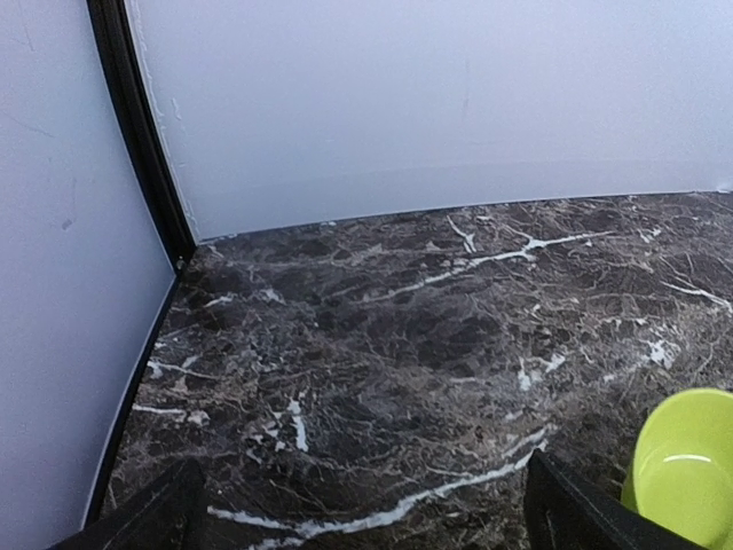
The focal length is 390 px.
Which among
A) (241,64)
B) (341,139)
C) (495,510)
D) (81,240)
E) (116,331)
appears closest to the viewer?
(495,510)

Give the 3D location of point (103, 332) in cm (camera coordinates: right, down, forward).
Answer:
(-22.4, 5.0, 29.6)

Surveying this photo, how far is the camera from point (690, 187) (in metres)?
0.445

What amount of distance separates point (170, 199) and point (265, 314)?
8.17 inches

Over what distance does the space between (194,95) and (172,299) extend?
216 mm

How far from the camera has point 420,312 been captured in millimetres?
301

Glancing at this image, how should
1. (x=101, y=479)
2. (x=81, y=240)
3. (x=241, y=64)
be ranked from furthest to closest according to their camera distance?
(x=241, y=64), (x=81, y=240), (x=101, y=479)

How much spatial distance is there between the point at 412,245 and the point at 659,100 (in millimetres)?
395

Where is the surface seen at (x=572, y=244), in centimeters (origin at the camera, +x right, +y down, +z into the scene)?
(21.3, -3.2, 34.9)

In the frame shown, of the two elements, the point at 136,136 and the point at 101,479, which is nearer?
the point at 101,479

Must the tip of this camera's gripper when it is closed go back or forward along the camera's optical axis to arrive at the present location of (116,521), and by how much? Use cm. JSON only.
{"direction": "back", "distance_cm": 3.5}

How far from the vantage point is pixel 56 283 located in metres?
0.245

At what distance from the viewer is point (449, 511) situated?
177mm

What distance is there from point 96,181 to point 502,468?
1.312 ft

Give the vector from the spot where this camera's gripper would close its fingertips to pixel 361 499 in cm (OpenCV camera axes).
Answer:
(0.0, 6.6, 9.7)

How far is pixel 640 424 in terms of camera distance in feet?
0.631

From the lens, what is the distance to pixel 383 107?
0.386 m

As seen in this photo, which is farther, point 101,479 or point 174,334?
point 174,334

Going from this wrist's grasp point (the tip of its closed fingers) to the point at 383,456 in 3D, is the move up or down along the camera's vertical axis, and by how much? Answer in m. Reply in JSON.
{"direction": "down", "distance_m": 0.049}

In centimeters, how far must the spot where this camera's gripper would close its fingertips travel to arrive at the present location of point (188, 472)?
4.6

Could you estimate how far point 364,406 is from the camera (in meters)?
0.238

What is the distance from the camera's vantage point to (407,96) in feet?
1.243

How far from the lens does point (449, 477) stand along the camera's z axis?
0.635 feet

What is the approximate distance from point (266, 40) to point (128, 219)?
0.760 ft

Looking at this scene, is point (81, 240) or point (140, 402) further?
point (81, 240)

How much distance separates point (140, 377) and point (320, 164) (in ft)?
0.931

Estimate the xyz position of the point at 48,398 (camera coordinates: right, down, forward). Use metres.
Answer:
(-0.221, 0.087, 0.212)
